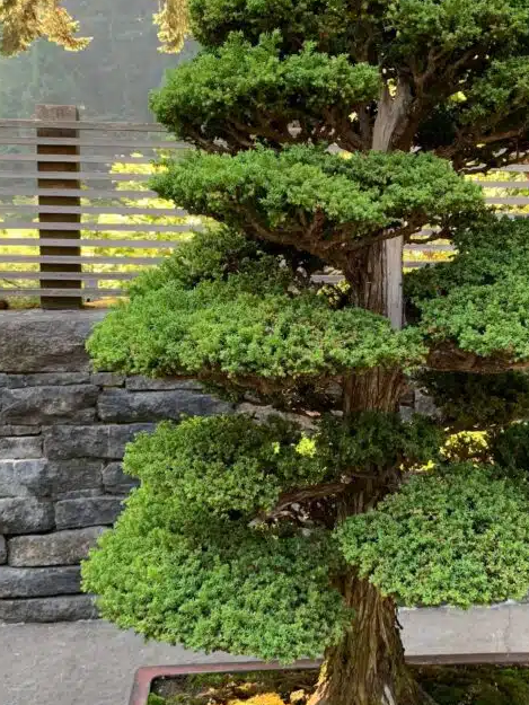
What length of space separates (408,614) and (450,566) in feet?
6.63

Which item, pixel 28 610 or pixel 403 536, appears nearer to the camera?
pixel 403 536

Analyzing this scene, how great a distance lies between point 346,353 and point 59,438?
6.51ft

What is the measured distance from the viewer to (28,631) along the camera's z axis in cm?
295

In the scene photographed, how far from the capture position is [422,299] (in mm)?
1352

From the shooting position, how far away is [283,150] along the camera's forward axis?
1276 mm

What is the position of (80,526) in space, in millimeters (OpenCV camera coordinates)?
(-651, 616, 2999)

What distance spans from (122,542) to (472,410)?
665 millimetres

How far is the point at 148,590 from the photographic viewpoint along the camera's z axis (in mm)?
1271

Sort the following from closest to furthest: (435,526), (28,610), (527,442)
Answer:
1. (435,526)
2. (527,442)
3. (28,610)

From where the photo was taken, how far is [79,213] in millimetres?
3059

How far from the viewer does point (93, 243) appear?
2.97 metres

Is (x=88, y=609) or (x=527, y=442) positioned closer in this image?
(x=527, y=442)

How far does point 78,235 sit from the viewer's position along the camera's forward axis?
10.3 ft

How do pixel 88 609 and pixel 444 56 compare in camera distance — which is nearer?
pixel 444 56

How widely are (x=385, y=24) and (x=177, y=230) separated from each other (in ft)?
6.02

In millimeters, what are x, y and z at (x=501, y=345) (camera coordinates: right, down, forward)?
(336, -9, 1190)

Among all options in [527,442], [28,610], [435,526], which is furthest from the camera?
[28,610]

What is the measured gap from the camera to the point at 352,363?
1194 millimetres

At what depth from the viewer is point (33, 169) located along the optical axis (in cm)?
337

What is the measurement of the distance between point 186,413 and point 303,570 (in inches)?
67.0

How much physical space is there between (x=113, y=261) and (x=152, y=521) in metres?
1.76

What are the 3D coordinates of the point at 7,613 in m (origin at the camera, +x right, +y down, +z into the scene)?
(-0.91, 0.92, 2.99)
